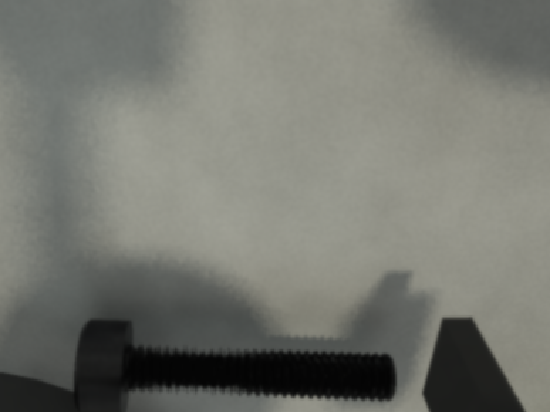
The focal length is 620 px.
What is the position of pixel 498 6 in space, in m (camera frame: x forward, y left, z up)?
(0.120, -0.041, 0.037)

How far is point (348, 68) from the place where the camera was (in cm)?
12.4

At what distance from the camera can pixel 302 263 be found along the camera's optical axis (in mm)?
148

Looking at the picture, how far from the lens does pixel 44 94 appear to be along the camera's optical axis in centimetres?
12.2

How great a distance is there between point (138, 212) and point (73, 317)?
3.6cm

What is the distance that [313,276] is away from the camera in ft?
0.492

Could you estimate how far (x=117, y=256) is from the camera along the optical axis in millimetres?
143

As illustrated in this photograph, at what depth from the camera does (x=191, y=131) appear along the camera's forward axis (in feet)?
0.421

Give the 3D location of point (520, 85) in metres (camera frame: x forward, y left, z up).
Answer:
(0.129, -0.049, 0.024)

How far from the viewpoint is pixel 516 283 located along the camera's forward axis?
0.155m

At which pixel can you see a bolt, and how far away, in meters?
[265, 372], 0.146 meters

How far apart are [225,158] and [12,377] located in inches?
3.39

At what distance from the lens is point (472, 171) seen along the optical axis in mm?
138
